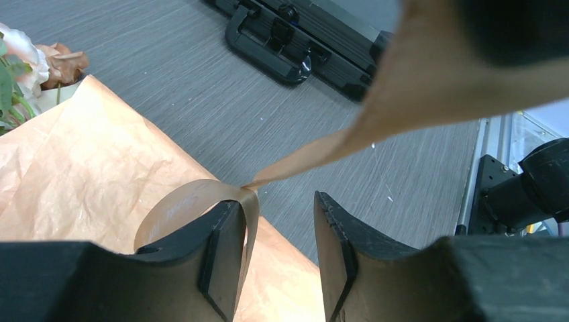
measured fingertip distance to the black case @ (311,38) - 319 mm.
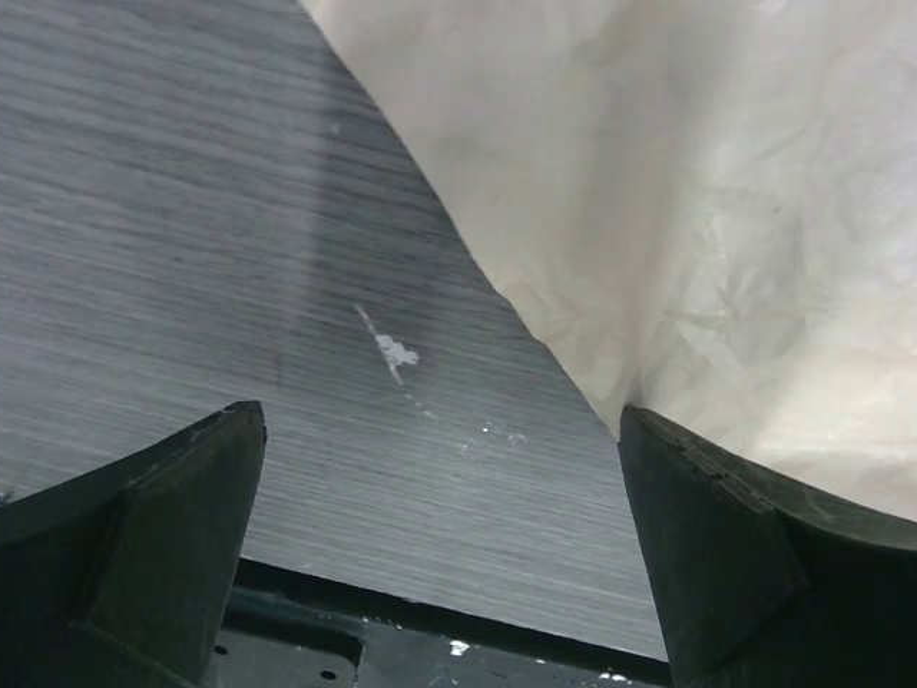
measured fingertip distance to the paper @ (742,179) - 84 mm.
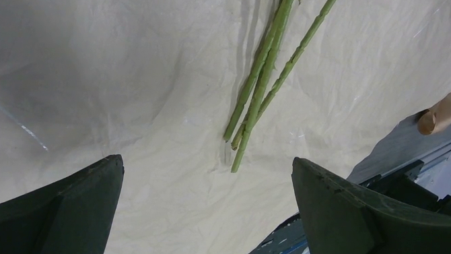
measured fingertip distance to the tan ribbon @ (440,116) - 422 mm.
